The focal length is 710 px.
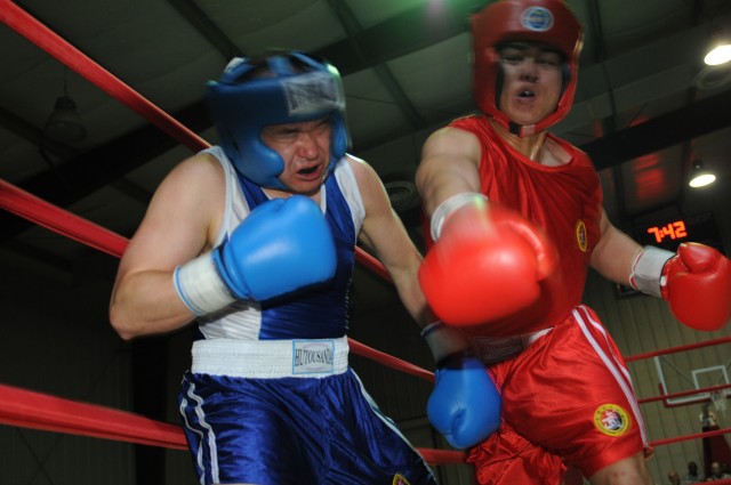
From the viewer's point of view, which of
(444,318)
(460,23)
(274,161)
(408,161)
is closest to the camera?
(444,318)

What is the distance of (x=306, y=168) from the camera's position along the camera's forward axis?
143 cm

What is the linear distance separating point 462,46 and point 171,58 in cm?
260

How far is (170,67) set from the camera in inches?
229

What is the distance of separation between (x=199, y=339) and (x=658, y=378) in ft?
34.2

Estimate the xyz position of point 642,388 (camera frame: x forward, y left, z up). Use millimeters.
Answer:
(10633, -4129, -2179)

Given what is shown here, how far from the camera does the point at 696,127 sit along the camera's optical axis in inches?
308

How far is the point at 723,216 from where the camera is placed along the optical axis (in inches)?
435

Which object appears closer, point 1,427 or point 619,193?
point 1,427

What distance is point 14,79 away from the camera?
18.4 ft

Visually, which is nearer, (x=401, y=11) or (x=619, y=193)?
(x=401, y=11)

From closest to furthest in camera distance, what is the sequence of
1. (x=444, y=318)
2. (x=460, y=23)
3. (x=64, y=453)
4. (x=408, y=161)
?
(x=444, y=318)
(x=460, y=23)
(x=408, y=161)
(x=64, y=453)

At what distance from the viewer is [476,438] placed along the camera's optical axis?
165 centimetres

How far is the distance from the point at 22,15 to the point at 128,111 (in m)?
5.37

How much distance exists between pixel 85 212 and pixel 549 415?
23.4 feet

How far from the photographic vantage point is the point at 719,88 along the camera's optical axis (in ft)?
26.8

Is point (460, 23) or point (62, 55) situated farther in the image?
point (460, 23)

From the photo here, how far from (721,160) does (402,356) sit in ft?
19.5

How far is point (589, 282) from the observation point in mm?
11703

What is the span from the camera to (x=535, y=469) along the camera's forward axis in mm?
1824

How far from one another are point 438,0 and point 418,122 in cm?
203

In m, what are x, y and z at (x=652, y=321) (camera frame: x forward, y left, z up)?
(11.08, -4.46, -1.22)

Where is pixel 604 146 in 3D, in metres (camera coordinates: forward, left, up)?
(8.21, -2.75, 1.10)
